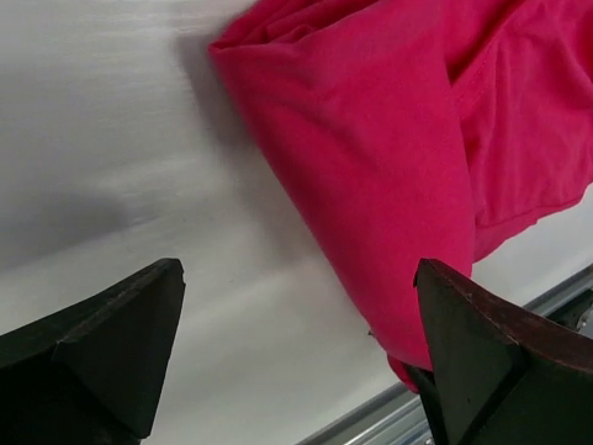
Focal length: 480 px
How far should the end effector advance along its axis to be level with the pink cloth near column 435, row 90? Along the gripper's pointing direction, the pink cloth lies ahead of the fingertips by 6.8 centimeters.
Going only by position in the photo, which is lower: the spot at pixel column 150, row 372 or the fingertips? The spot at pixel column 150, row 372 is lower in the photo.
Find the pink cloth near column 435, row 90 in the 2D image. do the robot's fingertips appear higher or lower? In the 2D image, the robot's fingertips appear lower than the pink cloth near column 435, row 90.
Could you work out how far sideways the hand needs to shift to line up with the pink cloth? To be in line with the pink cloth, the fingertips should slide 5.0 centimeters right.
